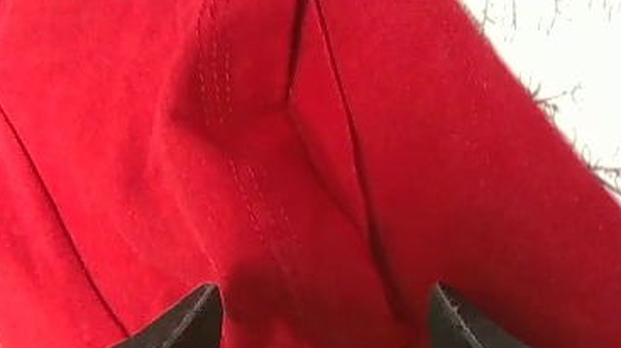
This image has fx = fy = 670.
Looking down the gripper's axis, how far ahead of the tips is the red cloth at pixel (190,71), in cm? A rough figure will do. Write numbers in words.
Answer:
Five centimetres.
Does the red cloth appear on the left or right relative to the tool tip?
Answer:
Left.
